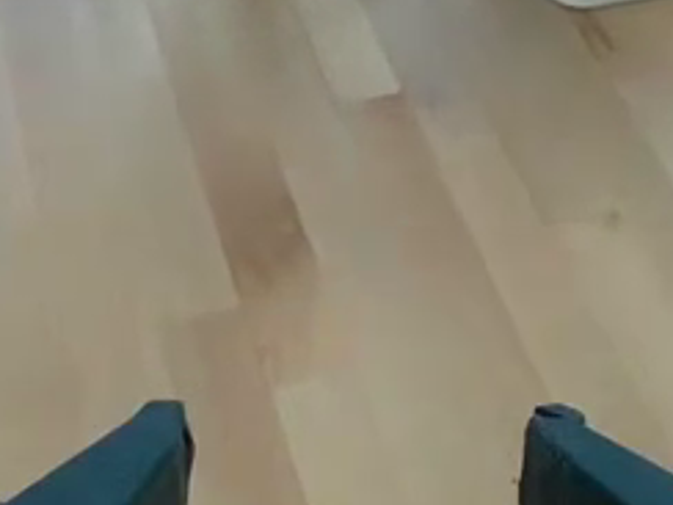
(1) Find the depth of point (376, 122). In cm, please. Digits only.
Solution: 56.6
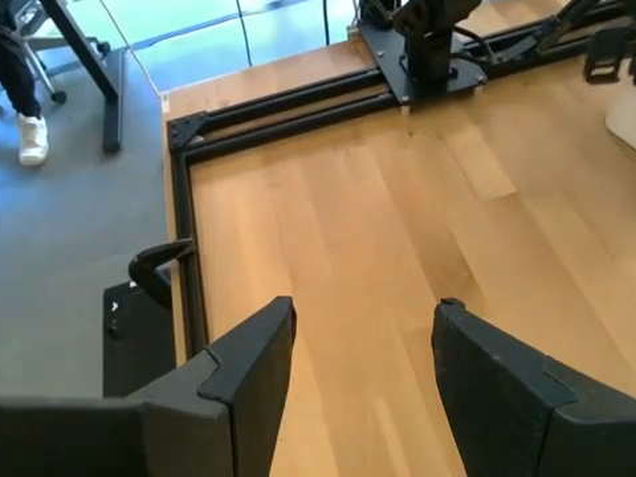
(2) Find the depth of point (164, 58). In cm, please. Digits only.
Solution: 218.4
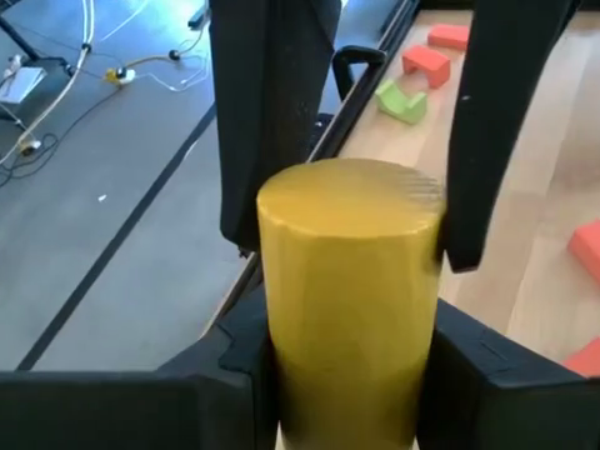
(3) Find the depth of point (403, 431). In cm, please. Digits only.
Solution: 7.9
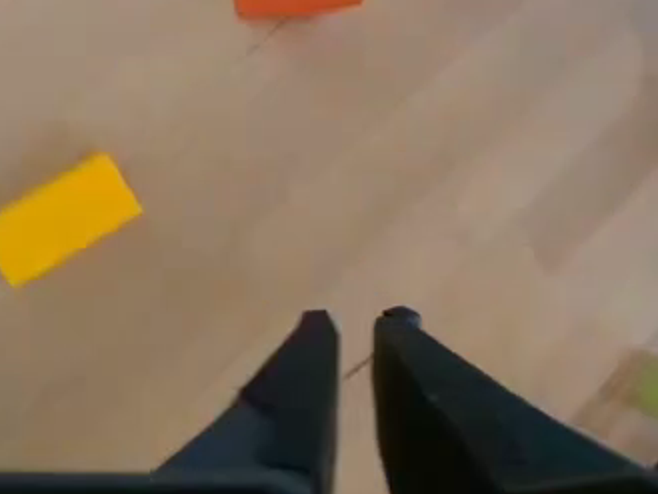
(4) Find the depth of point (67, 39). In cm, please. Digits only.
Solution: 25.3
